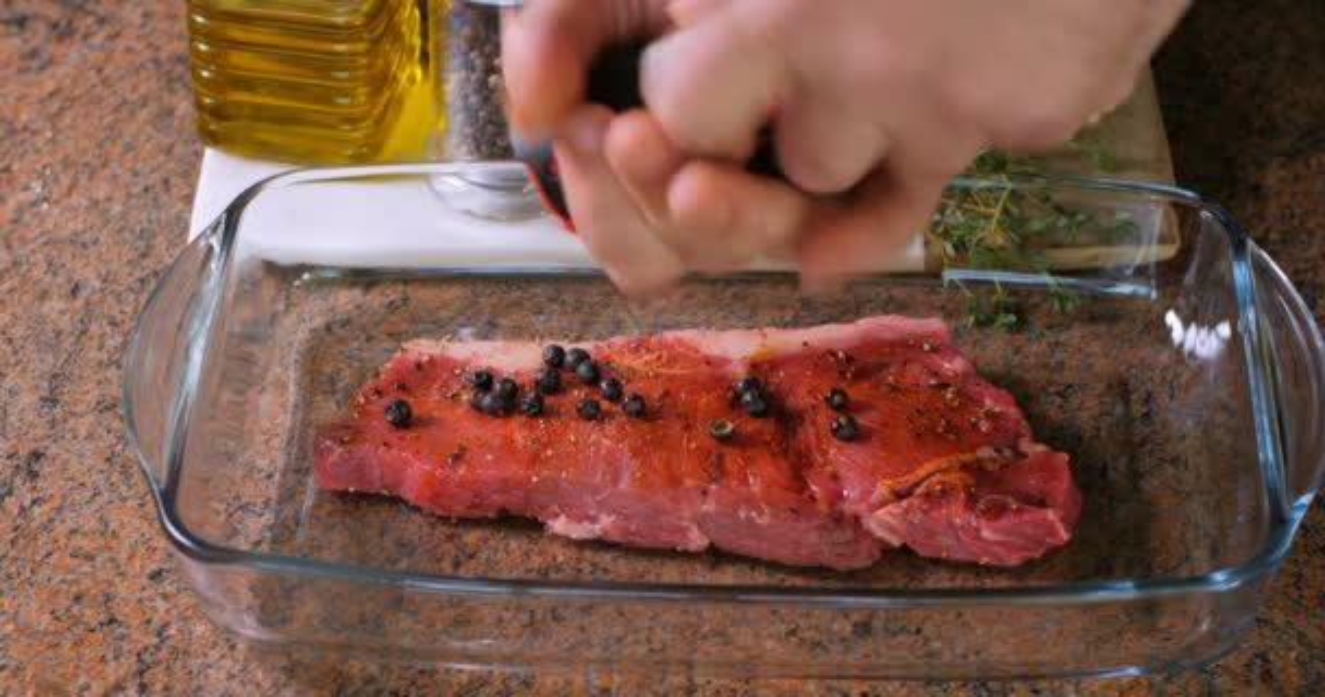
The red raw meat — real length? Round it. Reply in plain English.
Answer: It's 22 cm long.
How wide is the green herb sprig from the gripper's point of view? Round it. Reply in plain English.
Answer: Around 6 cm, I'd say.
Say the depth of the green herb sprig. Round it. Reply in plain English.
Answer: 70 cm, roughly.
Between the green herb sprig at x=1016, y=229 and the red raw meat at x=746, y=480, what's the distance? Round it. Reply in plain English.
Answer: Looks like 13 cm.
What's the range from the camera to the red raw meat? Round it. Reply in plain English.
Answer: The depth is 65 cm.
